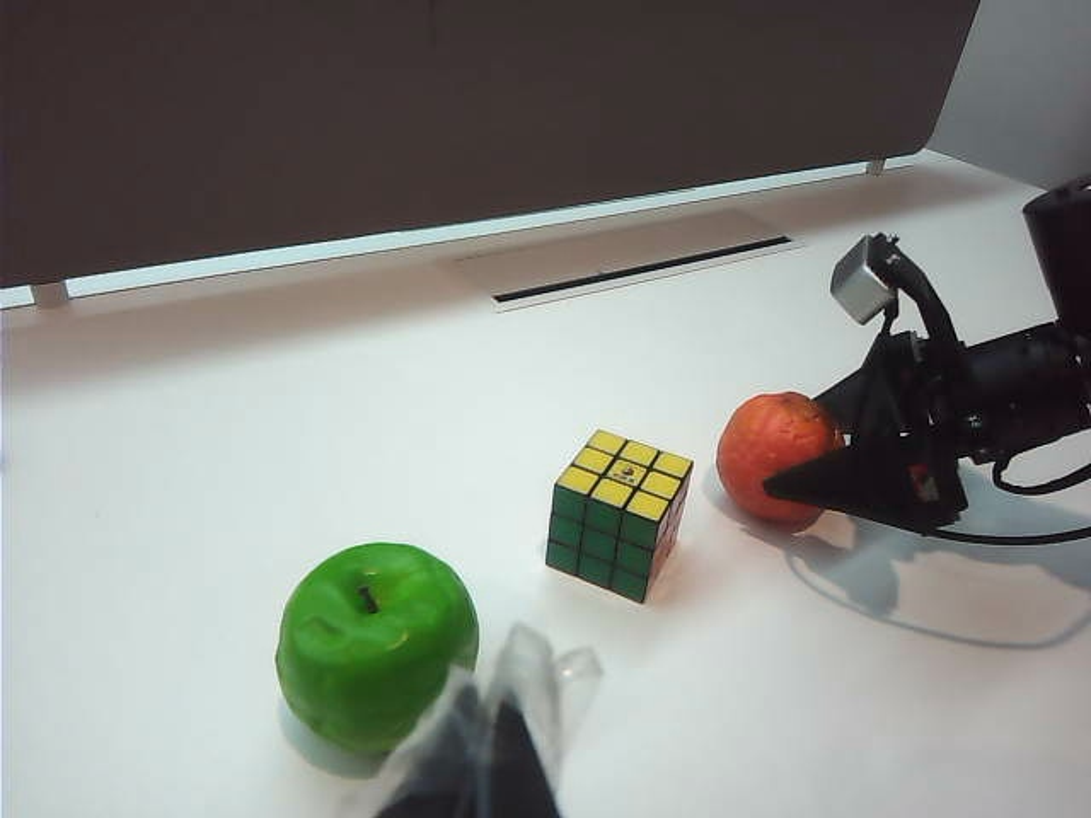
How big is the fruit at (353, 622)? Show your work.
Physical span ≈ 7.0 cm
Opposite edges: (306, 576), (433, 700)
Span in pixels = √((433 - 306)² + (700 - 576)²) = 177 px
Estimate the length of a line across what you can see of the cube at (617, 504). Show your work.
Physical span ≈ 7.9 cm
Opposite edges: (591, 582), (640, 441)
Span in pixels = √((640 - 591)² + (582 - 441)²) = 149 px
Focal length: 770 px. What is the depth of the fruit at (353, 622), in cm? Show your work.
Distance from the camera = focal length × physical span / span in pixels = 770 × 7.0 / 177 = 30.5 cm
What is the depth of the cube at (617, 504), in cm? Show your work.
Distance from the camera = focal length × physical span / span in pixels = 770 × 7.9 / 149 = 40.8 cm
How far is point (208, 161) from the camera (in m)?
0.60
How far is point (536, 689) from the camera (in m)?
0.35
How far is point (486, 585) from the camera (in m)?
0.40
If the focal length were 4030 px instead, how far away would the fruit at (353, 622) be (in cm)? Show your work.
Distance from the camera = focal length × physical span / span in pixels = 4030 × 7.0 / 177 = 159.4 cm
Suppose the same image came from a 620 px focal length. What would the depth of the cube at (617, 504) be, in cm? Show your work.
Distance from the camera = focal length × physical span / span in pixels = 620 × 7.9 / 149 = 32.9 cm
